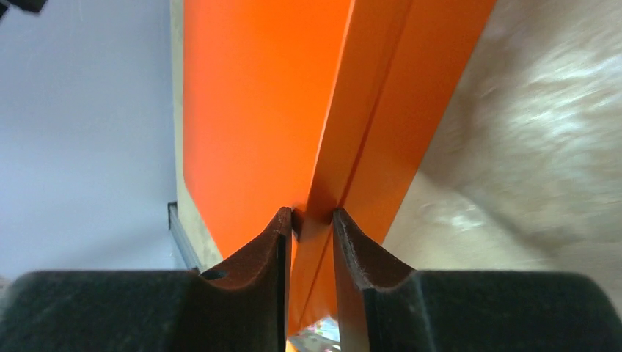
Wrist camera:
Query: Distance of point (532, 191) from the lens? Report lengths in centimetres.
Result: 12.6 cm
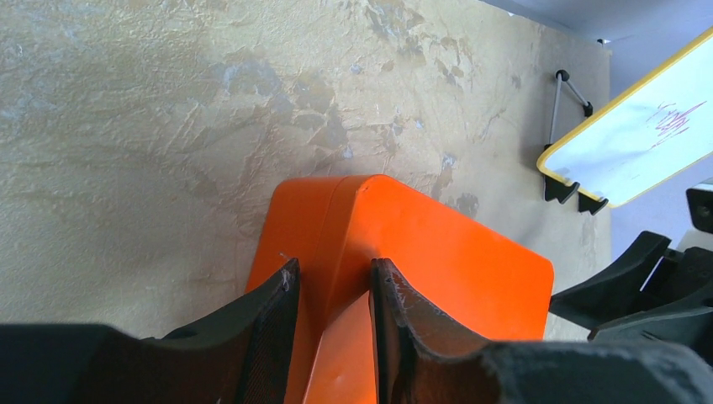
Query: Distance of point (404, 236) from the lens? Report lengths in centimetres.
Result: 16.4 cm
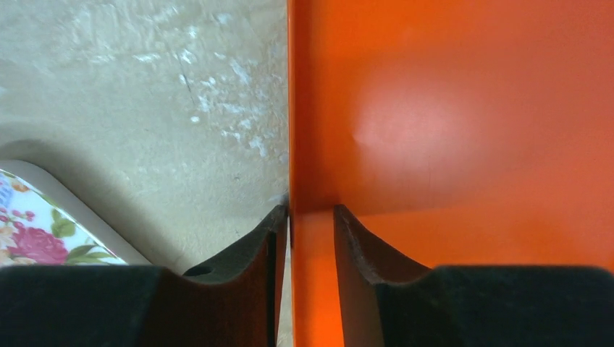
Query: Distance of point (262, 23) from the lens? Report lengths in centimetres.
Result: 11.2 cm
